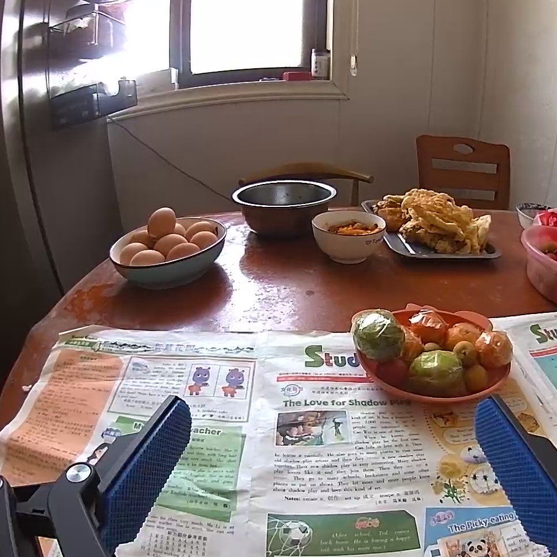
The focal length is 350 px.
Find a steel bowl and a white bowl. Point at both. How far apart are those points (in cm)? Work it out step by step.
Steel bowl: at (281, 208), depth ~ 55.6 cm
White bowl: at (348, 250), depth ~ 51.1 cm
Offset in the image plane ~ 13.0 cm
Depth offset = 55.6 - 51.1 = 4.5 cm
Total distance = sqrt(offset in the image plane**2 + depth offset**2) = sqrt(13.0**2 + 4.5**2) = 13.8 cm
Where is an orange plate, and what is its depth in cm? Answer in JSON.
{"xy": [453, 317], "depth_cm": 38.5}
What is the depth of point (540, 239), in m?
0.542
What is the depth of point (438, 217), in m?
0.582
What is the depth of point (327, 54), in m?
1.102
